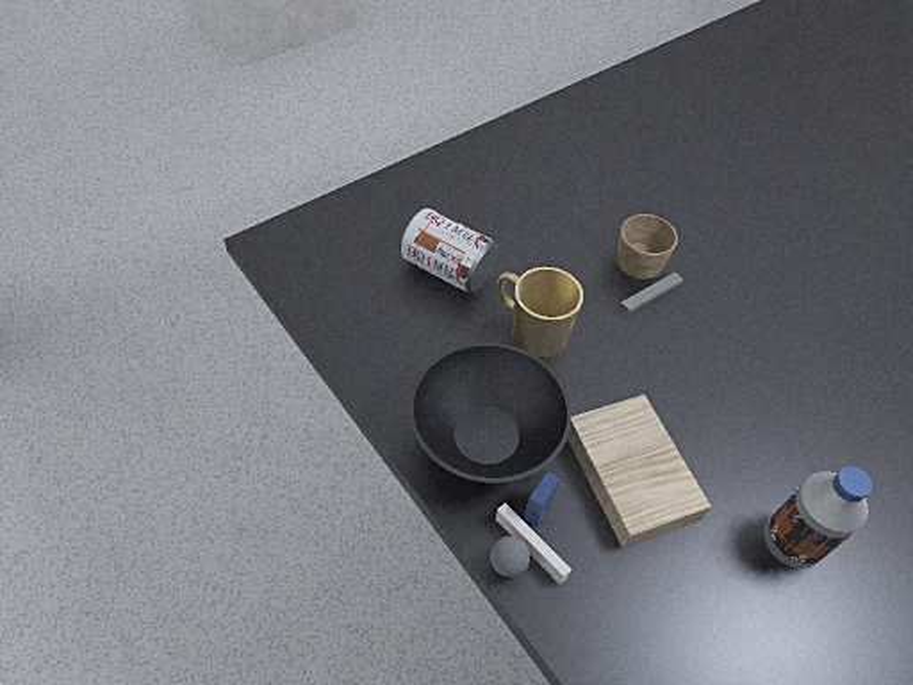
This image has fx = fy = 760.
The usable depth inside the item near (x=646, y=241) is 0.05 m.
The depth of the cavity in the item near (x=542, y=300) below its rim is 0.08 m.
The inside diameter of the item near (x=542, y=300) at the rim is 0.07 m.
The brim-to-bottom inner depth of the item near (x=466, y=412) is 0.06 m.
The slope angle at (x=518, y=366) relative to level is 57°.
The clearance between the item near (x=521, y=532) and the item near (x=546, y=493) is 0.01 m.
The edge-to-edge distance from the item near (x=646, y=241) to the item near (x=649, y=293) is 0.01 m.
